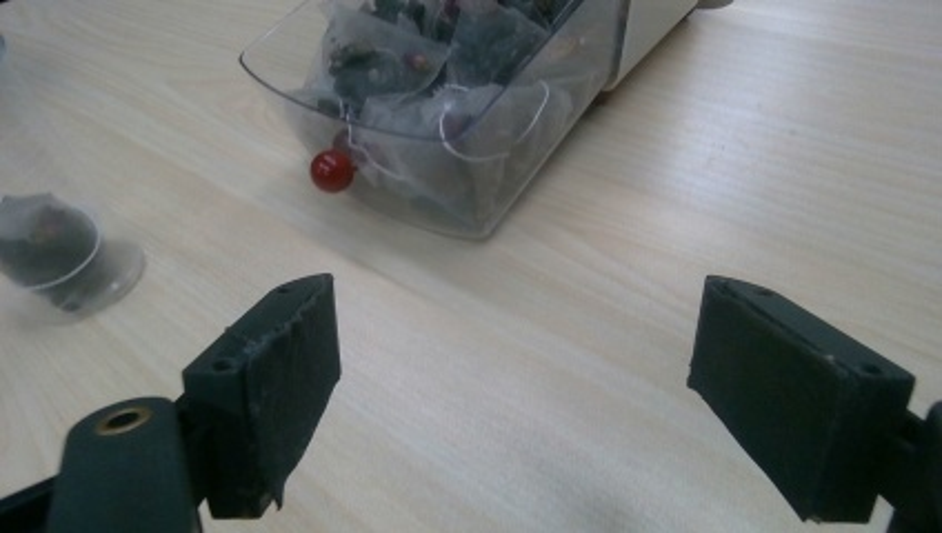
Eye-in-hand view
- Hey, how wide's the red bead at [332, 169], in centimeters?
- 1.6 cm
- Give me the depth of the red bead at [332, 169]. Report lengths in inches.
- 7.6 in
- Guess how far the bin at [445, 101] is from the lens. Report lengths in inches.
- 7.0 in
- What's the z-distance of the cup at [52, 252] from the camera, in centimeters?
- 18.3 cm
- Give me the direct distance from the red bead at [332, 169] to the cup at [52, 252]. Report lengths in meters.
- 0.110 m
